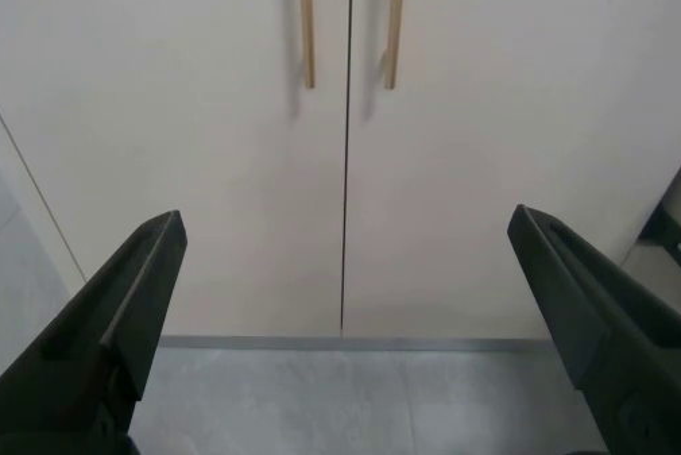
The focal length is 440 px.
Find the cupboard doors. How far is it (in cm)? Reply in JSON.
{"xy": [453, 170], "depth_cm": 53.8}
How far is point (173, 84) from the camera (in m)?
0.468
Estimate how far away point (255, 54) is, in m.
0.446
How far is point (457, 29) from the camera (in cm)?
42.7
